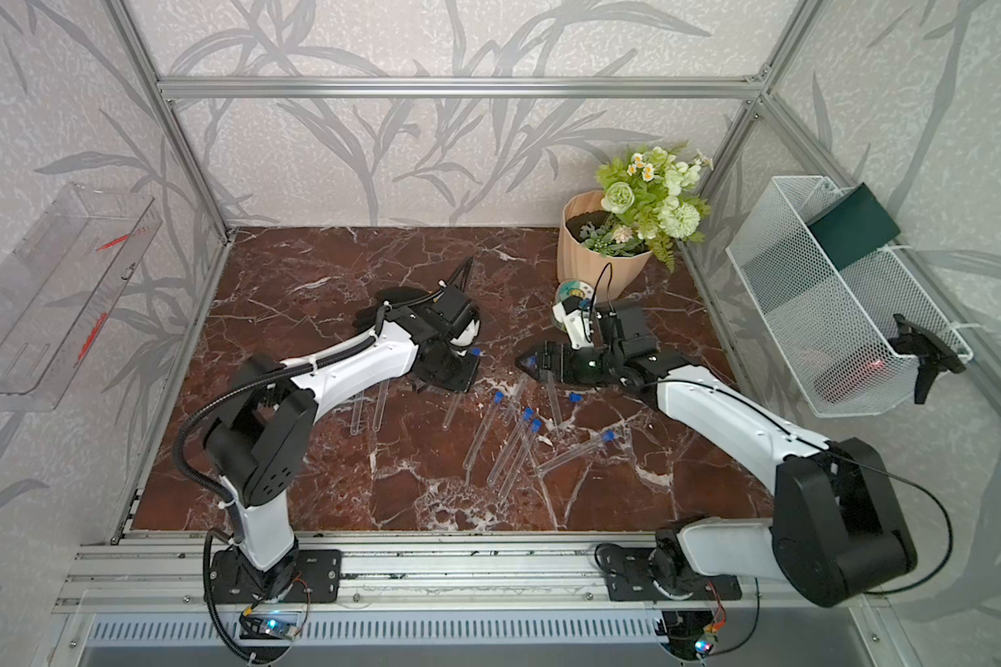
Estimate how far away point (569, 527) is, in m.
0.798
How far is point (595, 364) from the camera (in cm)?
74.4
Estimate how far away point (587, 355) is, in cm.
76.0
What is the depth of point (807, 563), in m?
0.432
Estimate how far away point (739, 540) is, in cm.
54.2
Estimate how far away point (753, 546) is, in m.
0.520
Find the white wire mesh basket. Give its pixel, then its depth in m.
(777, 252), 1.046 m
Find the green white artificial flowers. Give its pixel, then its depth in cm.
(642, 216), 88.2 cm
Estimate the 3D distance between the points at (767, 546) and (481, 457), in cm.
45.7
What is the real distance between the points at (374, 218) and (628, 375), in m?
0.784
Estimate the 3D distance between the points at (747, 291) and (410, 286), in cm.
66.1
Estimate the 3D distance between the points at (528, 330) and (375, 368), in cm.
54.3
